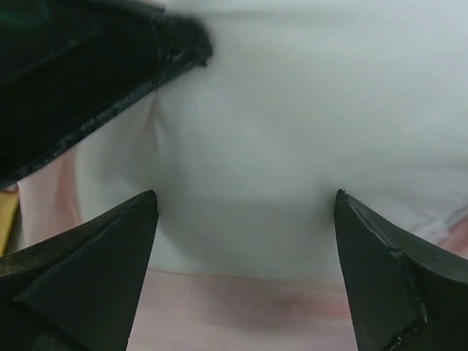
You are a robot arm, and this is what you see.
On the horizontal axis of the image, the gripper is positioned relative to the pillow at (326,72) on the left.
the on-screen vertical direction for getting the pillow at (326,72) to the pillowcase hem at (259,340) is down
